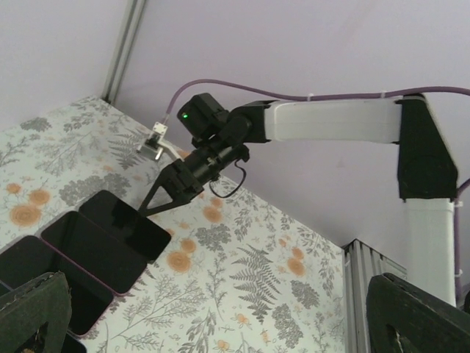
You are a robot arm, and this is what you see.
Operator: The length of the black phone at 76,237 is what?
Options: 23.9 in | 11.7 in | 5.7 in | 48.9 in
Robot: 5.7 in
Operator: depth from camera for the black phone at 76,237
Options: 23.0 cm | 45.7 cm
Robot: 45.7 cm
